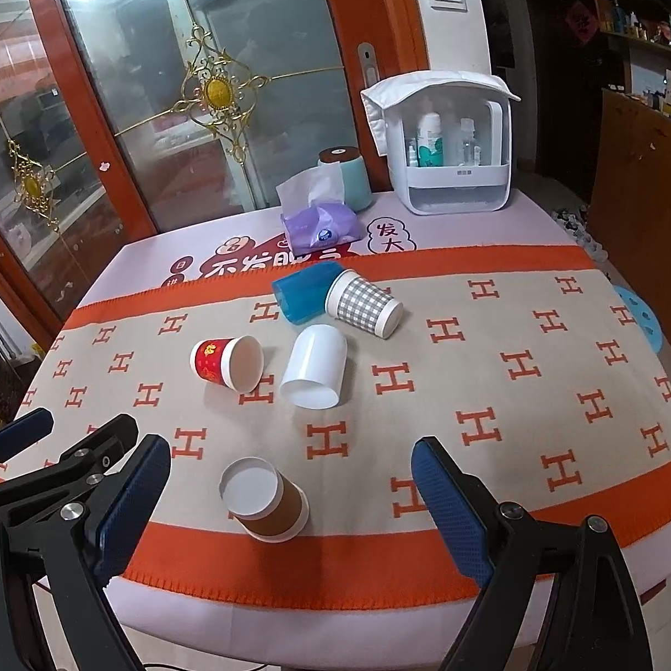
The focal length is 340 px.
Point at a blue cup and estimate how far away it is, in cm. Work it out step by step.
Location: (301, 294)
Endpoints: (303, 268), (323, 314)
Size in the image = √((323 − 303)² + (314 − 268)²) = 50 px
Physical size ≈ 7.4 cm
Depth = focal length × physical size ÷ size in the image = 340 × 7.4 ÷ 50 = 50.3 cm
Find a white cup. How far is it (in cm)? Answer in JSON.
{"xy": [313, 367], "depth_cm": 37.8}
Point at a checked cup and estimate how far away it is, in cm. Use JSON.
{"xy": [363, 303], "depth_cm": 42.8}
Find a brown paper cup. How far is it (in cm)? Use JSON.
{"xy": [268, 500], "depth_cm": 26.0}
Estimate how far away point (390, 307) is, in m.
0.415
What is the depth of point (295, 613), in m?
0.255
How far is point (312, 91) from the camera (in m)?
0.626
